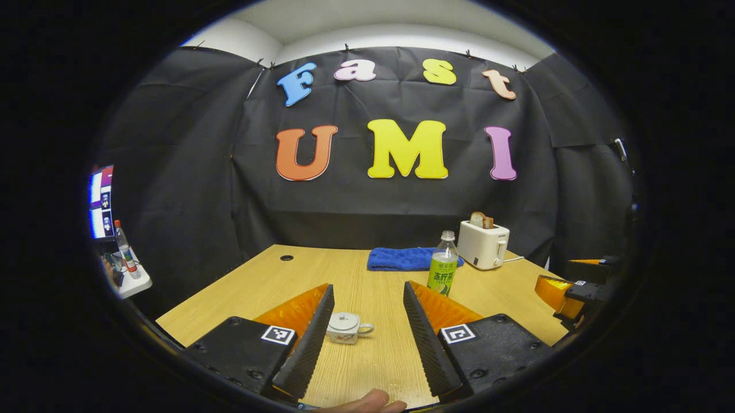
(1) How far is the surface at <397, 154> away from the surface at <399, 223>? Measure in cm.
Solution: Just about 32.5 centimeters.
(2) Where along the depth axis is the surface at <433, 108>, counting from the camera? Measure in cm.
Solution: Somewhere near 68.4 centimeters.
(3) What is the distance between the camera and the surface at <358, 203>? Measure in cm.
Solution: I'd estimate 73.9 centimeters.
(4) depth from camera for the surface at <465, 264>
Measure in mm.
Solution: The camera is 557 millimeters from the surface at <465, 264>.
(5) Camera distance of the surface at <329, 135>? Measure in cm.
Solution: The camera is 75.8 centimeters from the surface at <329, 135>.
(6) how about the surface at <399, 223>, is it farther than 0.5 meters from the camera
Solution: Yep.
